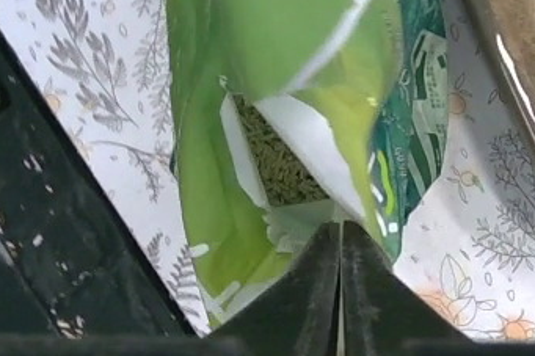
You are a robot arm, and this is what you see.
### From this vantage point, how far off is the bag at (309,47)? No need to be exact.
About 9cm

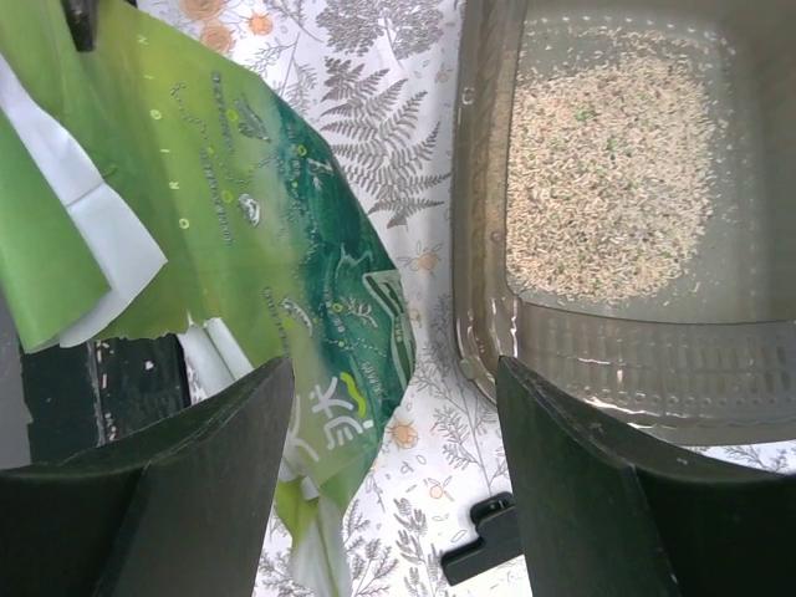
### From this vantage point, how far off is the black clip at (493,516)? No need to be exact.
About 34cm

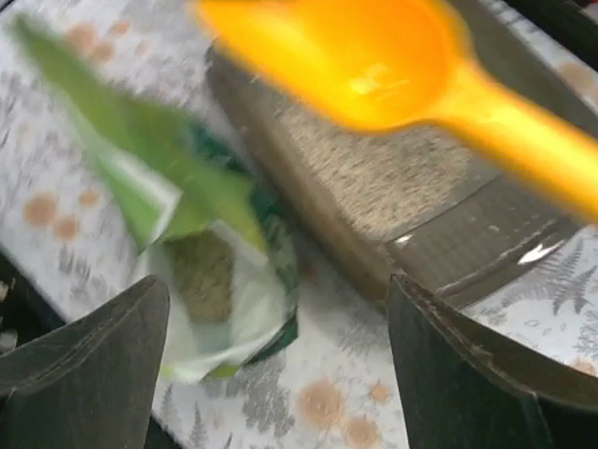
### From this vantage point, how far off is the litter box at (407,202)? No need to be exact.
About 51cm

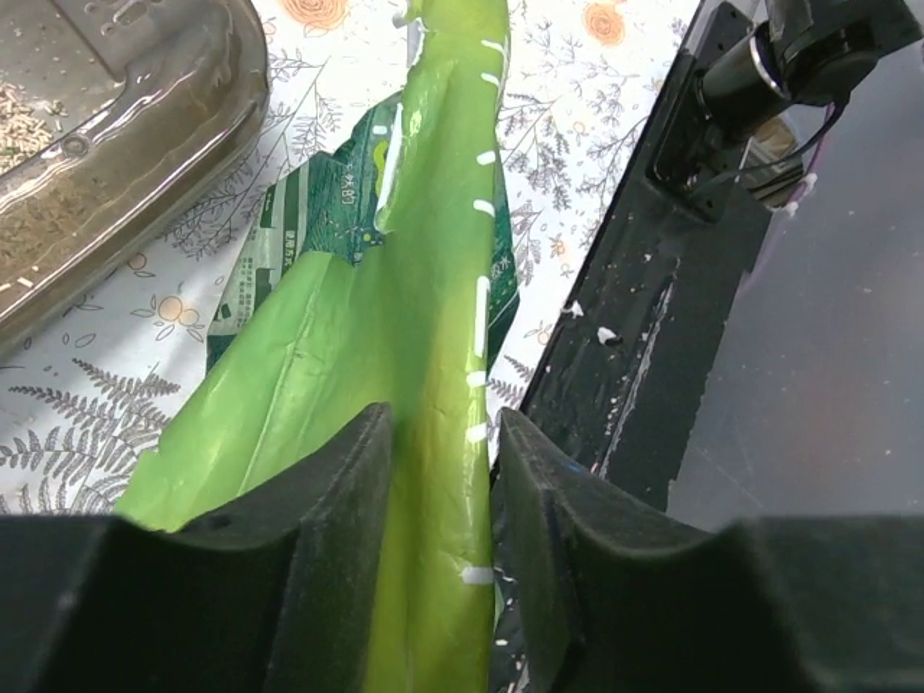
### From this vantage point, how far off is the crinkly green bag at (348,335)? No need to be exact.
About 17cm

